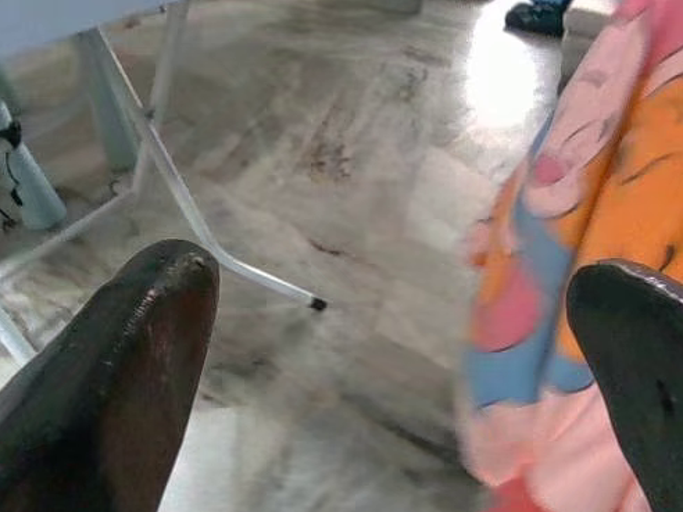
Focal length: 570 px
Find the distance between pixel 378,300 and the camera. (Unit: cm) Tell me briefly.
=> The range from the camera to pixel 378,300 is 106.0 cm.
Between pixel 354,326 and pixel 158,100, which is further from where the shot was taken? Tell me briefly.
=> Between pixel 158,100 and pixel 354,326, the greater distance from the camera belongs to pixel 354,326.
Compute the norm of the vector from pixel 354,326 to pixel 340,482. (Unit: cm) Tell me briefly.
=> Measured in 3D, the distance from pixel 354,326 to pixel 340,482 is 27.6 cm.
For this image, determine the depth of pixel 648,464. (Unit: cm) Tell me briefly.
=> From the lens, pixel 648,464 is about 7.9 cm away.
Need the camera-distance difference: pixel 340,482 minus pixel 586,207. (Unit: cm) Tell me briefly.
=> Pixel 340,482 is more remote from the camera than pixel 586,207 by 48.6 cm.
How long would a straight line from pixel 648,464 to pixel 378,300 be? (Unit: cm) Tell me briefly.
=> The straight-line distance between pixel 648,464 and pixel 378,300 is 98.3 cm.
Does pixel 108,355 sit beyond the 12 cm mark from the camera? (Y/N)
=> N.
